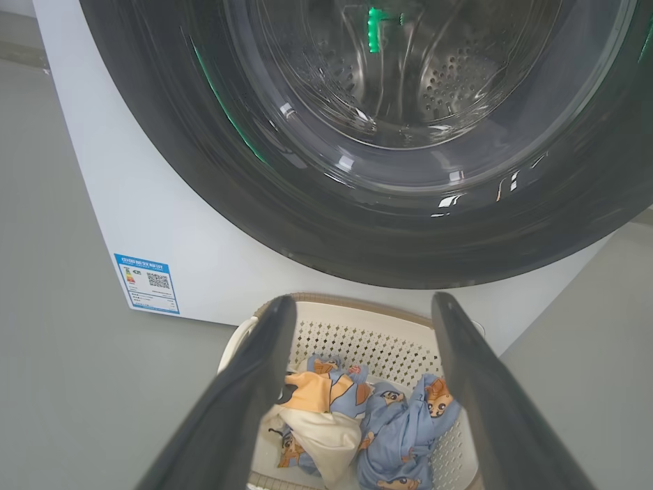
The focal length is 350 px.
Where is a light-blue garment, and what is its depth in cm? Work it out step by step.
Location: (393, 458)
Edge pixels: (362, 424), (434, 443)
Size in the image = √((434 − 362)² + (443 − 424)²) = 74 px
Real size ≈ 8.7 cm
Depth = focal length × real size ÷ size in the image = 350 × 8.7 ÷ 74 = 41.1 cm
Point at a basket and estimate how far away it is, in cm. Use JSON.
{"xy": [381, 337], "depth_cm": 48.2}
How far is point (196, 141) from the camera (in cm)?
28.8
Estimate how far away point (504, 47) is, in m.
0.292
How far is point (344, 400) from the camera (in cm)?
39.3
